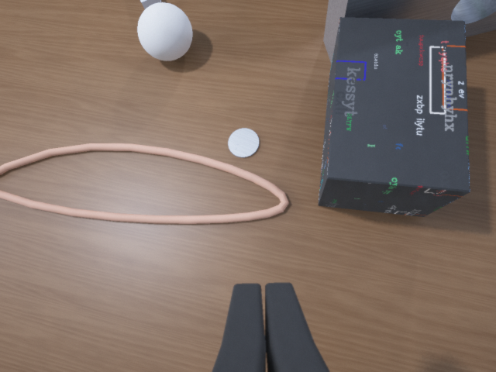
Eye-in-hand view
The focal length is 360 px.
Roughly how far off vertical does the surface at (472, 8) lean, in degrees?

75

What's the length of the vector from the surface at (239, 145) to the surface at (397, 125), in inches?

4.6

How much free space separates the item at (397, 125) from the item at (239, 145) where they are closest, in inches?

1.9

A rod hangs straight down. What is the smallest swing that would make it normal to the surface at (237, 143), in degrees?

0

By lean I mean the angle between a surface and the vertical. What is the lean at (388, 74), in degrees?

90

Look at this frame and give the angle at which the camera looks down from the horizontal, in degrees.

73

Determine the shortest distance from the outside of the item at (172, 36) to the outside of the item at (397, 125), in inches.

4.4

